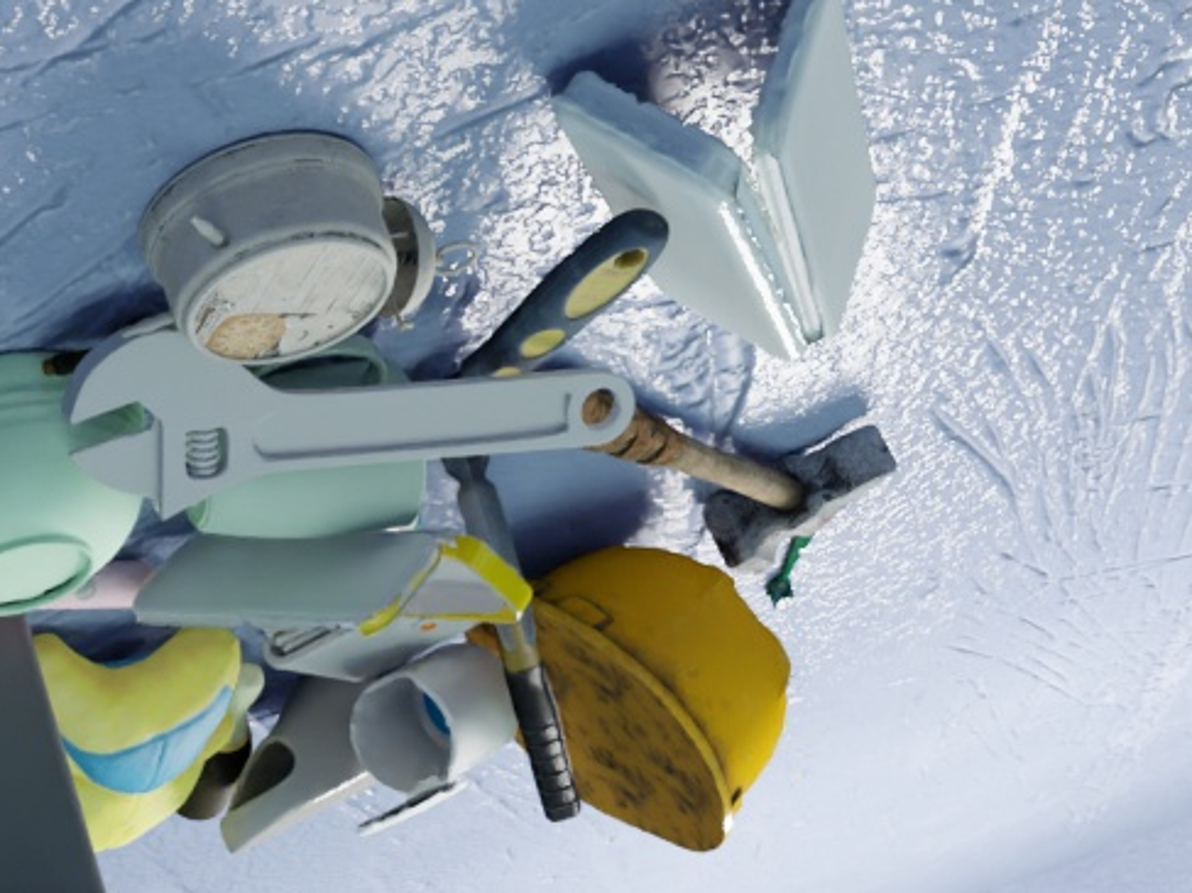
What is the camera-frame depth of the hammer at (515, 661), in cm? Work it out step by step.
Edges: (466, 459), (566, 821)
Real size across the line of sight ≈ 21.6 cm
Size in the image = √((566 − 466)² + (821 − 459)²) = 376 px
Focal length ≈ 2250 px
Depth = focal length × real size / size in the image = 2250 × 21.6 / 376 = 129.3 cm
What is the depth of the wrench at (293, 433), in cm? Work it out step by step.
Edges: (72, 375), (622, 433)
Real size across the line of sight ≈ 24.9 cm
Size in the image = √((622 − 72)² + (433 − 375)²) = 553 px
Depth = focal length × real size / size in the image = 2250 × 24.9 / 553 = 101.3 cm
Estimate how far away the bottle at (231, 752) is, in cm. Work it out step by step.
Edges: (263, 667), (195, 820)
Real size across the line of sight ≈ 10.6 cm
Size in the image = √((263 − 195)² + (820 − 667)²) = 167 px
Depth = focal length × real size / size in the image = 2250 × 10.6 / 167 = 142.8 cm
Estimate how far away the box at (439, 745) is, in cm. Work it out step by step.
Edges: (490, 649), (361, 832)
Real size across the line of sight ≈ 13.6 cm
Size in the image = √((490 − 361)² + (832 − 649)²) = 224 px
Depth = focal length × real size / size in the image = 2250 × 13.6 / 224 = 136.6 cm
